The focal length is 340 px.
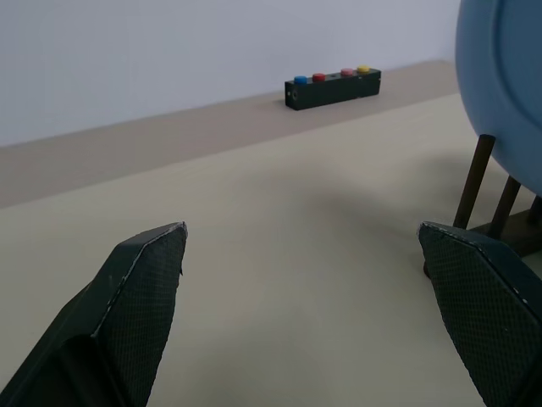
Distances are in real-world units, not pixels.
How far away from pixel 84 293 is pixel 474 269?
8.1 centimetres

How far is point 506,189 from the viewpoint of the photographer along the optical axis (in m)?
0.210

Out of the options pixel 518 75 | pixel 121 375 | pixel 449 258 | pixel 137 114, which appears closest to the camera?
pixel 121 375

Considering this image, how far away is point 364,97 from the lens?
1.985 ft

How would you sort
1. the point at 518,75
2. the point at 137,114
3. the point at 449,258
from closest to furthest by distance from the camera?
the point at 449,258 → the point at 518,75 → the point at 137,114

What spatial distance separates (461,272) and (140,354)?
2.94 inches

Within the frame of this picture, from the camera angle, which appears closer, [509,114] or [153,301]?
[153,301]

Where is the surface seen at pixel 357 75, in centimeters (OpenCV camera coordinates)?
(15.0, -22.1, 57.9)

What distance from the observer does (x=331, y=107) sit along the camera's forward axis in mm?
566

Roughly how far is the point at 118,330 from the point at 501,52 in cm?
19.6

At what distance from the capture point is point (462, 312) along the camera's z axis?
0.079 m

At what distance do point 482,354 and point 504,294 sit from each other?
0.017 meters

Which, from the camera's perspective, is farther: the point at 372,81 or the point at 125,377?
the point at 372,81

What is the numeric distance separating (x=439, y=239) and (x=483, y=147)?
11.8 cm

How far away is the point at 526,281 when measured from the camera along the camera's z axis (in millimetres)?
64

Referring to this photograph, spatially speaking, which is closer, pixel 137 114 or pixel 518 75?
pixel 518 75

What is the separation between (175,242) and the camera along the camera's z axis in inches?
3.73

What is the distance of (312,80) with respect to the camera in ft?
1.835

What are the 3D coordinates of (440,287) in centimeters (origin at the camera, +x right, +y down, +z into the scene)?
(4.6, 2.3, 9.1)

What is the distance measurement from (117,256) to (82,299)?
0.040 ft

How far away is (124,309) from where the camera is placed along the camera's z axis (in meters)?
0.063

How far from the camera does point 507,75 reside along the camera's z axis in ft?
0.525

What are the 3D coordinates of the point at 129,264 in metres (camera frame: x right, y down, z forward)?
(-0.029, 0.012, 0.068)
